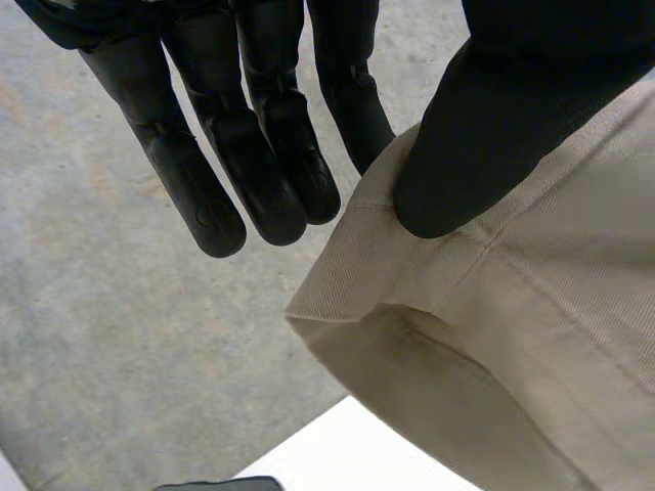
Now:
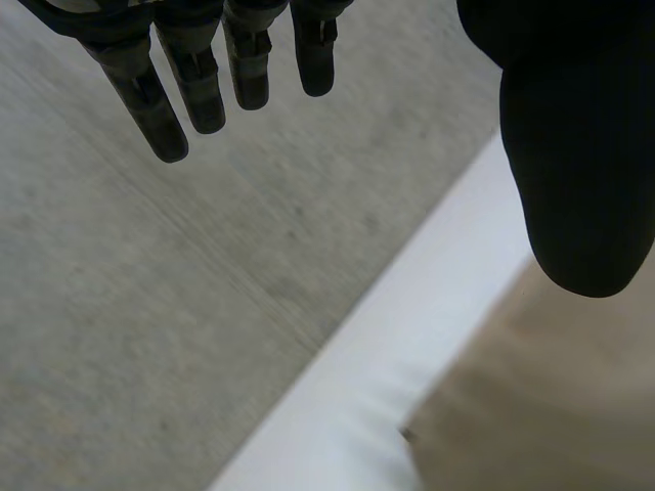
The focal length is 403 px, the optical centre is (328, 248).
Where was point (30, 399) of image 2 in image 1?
[197, 298]
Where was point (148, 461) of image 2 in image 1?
[271, 380]
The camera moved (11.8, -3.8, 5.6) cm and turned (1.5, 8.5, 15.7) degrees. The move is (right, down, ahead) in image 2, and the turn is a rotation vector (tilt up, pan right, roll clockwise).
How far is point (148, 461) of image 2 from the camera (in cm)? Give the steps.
Same point in image 1: (271, 380)
Lens distortion: small
Corrected for the turn = (271, 380) rotated by (-1.5, -8.5, -15.7) degrees = (250, 414)
Parallax in x = 250 − 148 = 102 px
Pixels from centre = 250 − 328 = -78 px
Depth = (focal length × move right − pixels from centre × move ahead) ÷ parallax = (403 × 11.8 − (-78) × 5.6) ÷ 102 = (4755.4 − (-436.8)) ÷ 102 = 5192.2 ÷ 102 = 50.9 cm
